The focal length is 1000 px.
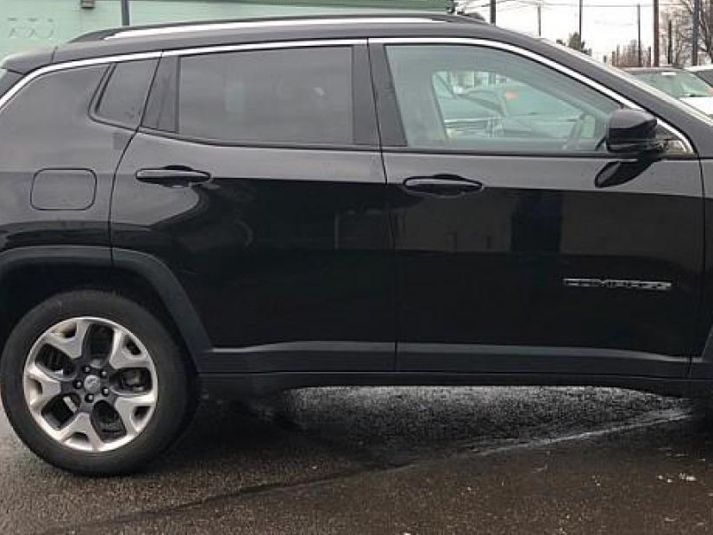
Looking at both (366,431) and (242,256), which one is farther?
(366,431)

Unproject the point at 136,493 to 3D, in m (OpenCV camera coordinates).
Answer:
(-0.87, 0.90, 4.12)

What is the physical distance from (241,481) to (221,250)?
97cm

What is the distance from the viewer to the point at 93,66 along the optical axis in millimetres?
4225

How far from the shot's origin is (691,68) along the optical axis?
1788cm

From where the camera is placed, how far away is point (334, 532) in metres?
3.64

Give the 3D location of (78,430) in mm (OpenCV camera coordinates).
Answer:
(-1124, 660, 4201)

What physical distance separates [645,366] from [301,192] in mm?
1512

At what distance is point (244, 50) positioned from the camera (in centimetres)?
413

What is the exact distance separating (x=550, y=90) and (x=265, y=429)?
83.5 inches

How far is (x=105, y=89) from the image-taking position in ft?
13.8

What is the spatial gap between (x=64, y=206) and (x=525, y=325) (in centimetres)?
188

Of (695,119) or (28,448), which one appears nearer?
(695,119)

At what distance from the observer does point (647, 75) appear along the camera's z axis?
1513cm

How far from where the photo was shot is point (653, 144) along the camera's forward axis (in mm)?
3737

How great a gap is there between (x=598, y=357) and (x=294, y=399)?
1.91m

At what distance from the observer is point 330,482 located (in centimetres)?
410

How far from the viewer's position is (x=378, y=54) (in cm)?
403

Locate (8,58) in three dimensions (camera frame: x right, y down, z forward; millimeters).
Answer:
(-1505, -910, 4504)

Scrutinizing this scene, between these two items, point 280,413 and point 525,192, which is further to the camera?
point 280,413

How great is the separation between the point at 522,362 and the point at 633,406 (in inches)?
49.8
